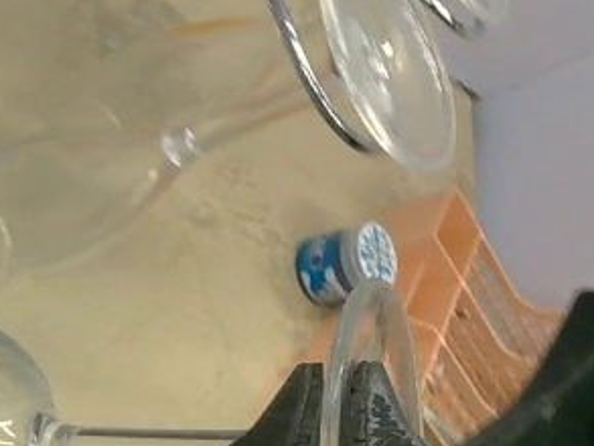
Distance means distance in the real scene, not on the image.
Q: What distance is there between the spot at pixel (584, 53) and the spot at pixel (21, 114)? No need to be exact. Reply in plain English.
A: The spot at pixel (21, 114) lies at a distance from the spot at pixel (584, 53) of about 77 centimeters.
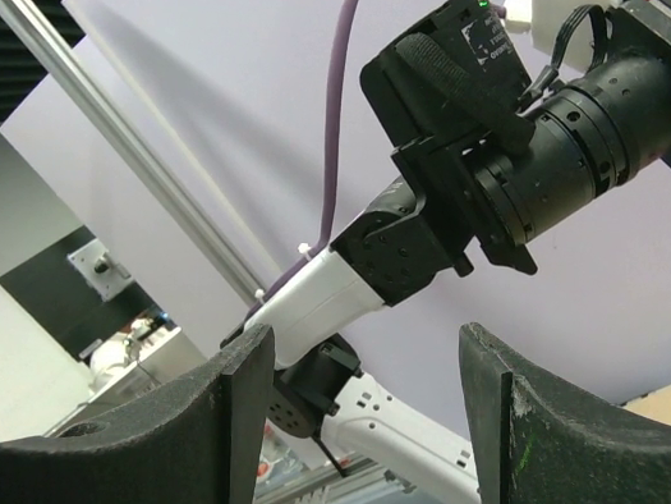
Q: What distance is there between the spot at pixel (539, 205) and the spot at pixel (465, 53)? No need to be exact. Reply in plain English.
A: The spot at pixel (465, 53) lies at a distance from the spot at pixel (539, 205) of about 8 centimeters.
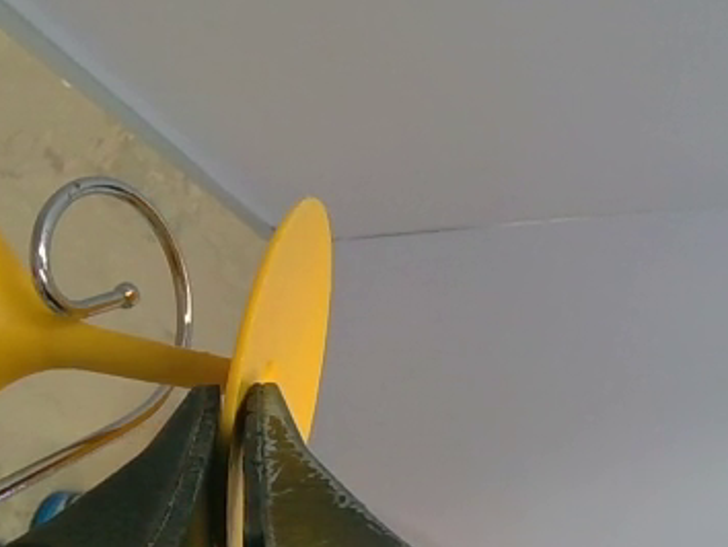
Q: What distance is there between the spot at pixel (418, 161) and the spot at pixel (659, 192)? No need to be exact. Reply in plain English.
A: The spot at pixel (659, 192) lies at a distance from the spot at pixel (418, 161) of about 25 centimeters.
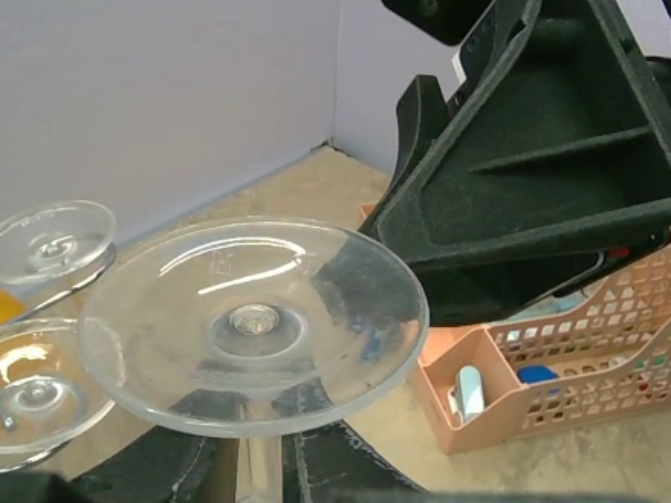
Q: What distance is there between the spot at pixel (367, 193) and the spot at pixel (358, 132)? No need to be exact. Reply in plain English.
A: The spot at pixel (358, 132) lies at a distance from the spot at pixel (367, 193) of about 17 centimeters.
